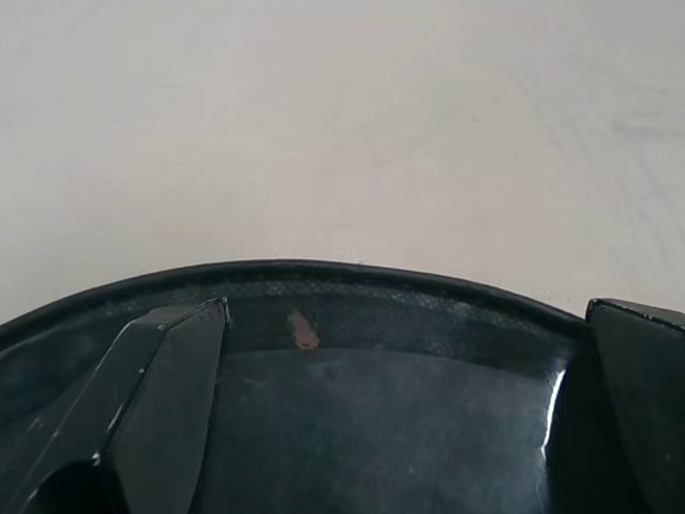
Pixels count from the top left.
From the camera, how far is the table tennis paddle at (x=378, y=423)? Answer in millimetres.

Around 97 millimetres.

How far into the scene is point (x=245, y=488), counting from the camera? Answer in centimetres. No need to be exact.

Around 9 centimetres.

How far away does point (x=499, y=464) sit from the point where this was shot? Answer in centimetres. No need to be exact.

Around 9 centimetres.

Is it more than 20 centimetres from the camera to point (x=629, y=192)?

Nope.

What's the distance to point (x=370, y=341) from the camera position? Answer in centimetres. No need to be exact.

Around 11 centimetres.

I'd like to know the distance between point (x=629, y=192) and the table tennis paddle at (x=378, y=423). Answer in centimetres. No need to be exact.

Around 11 centimetres.

